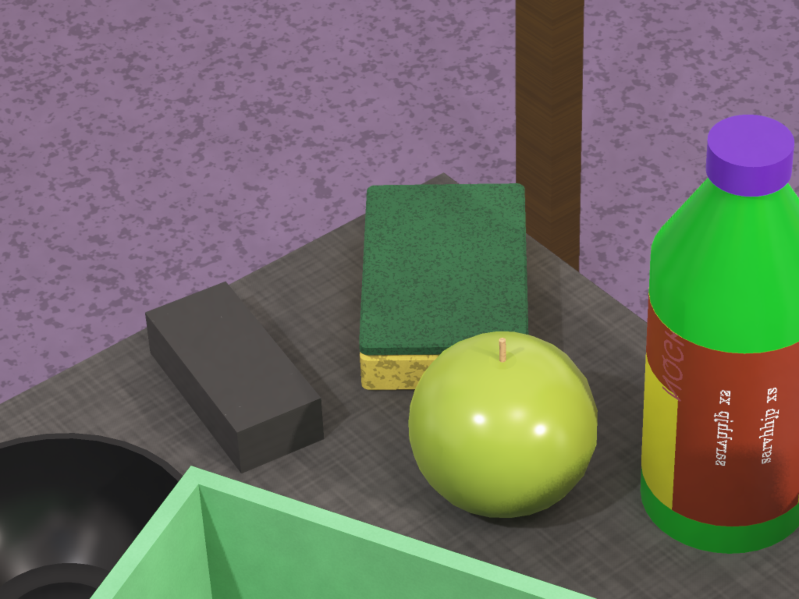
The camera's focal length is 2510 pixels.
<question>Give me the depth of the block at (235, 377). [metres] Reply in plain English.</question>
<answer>It's 1.01 meters away.</answer>
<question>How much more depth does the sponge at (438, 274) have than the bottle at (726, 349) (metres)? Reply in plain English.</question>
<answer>Around 0.16 meters deeper.</answer>
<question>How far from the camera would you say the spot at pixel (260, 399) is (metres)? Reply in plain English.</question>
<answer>It's 1.00 meters away.</answer>
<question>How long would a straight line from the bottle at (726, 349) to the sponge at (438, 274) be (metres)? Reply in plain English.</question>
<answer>Roughly 0.19 meters in a straight line.</answer>
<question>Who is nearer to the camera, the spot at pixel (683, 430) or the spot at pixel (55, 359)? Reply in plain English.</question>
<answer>The spot at pixel (683, 430), by the look of it.</answer>
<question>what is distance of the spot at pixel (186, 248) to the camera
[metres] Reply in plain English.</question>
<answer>It's roughly 2.35 meters from the lens.</answer>
